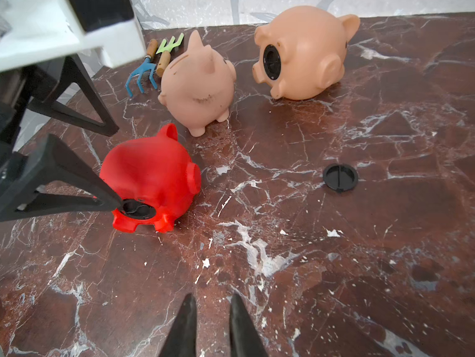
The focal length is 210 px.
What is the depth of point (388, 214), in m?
0.219
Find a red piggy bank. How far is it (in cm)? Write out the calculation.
Location: (149, 170)
Edge pixels: (133, 139), (169, 230)
Size in the image = √((169 - 133)² + (230 - 139)²) = 98 px
Real size ≈ 10.8 cm
Distance = focal length · real size / size in the image = 210 · 10.8 / 98 = 23.1 cm
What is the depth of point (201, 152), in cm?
34.4
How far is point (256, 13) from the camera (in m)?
0.512
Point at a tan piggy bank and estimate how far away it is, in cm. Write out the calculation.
Location: (302, 42)
Edge pixels: (260, 50), (345, 55)
Size in the image = √((345 - 260)² + (55 - 50)²) = 85 px
Real size ≈ 11.2 cm
Distance = focal length · real size / size in the image = 210 · 11.2 / 85 = 27.7 cm
